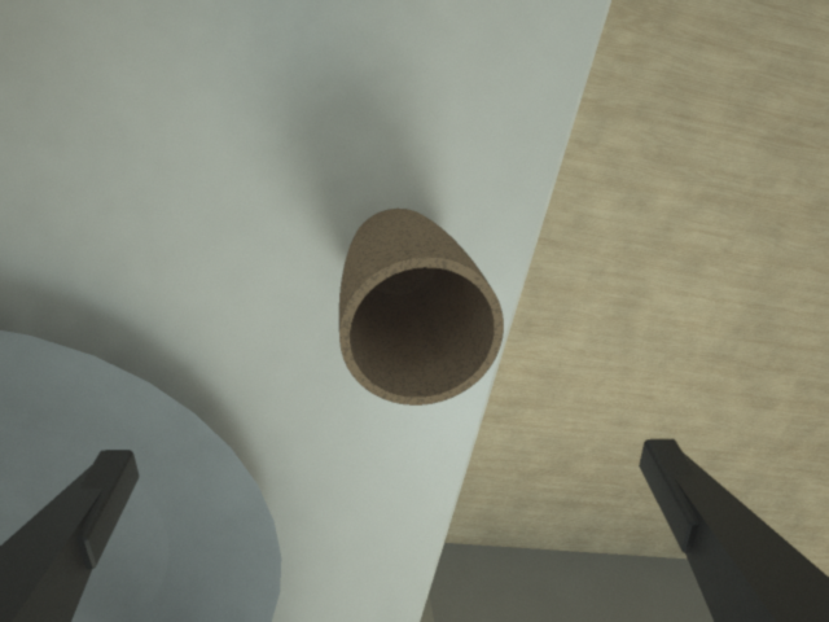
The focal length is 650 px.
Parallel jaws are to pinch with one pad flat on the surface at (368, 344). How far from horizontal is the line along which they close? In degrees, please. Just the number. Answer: 3
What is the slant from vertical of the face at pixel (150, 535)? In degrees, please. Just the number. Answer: 90
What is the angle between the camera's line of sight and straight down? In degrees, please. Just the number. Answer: 27
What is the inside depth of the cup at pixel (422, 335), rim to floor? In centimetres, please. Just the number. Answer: 6
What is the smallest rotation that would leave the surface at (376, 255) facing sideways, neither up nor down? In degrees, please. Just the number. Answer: 2
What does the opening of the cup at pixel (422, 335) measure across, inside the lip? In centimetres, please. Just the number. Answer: 4
